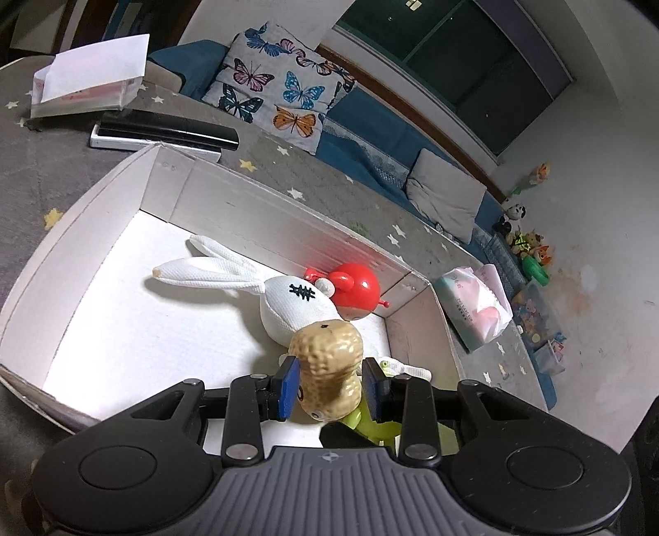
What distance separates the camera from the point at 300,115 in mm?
1298

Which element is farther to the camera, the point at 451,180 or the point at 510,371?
the point at 451,180

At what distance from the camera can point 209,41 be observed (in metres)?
1.103

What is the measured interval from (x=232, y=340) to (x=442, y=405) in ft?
0.511

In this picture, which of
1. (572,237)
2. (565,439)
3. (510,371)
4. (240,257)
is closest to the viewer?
(565,439)

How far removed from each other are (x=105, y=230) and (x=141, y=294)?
0.166 ft

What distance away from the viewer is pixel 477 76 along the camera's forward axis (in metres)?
2.028

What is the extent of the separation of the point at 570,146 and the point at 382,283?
2.889m

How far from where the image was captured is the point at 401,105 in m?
1.957

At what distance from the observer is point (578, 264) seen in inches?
66.85

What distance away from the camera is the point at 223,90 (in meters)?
1.118

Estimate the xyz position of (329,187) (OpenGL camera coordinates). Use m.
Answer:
(-0.004, 0.159, -0.459)

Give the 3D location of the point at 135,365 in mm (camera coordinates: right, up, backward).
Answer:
(-118, -45, -152)

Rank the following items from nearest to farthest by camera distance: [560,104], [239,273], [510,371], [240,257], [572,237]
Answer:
1. [239,273]
2. [240,257]
3. [510,371]
4. [572,237]
5. [560,104]

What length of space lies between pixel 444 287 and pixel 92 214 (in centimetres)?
42.6

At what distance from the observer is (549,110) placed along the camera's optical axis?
82.56 inches

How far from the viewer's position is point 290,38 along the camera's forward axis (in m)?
1.197

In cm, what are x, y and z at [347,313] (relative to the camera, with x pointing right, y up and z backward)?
(1.2, -1.9, -24.9)

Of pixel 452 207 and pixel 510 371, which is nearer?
pixel 510 371

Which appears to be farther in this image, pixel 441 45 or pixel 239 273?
pixel 441 45

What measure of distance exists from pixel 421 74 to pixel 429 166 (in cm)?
108.3

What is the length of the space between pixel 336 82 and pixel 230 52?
1.876 ft

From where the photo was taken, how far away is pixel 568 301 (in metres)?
1.714
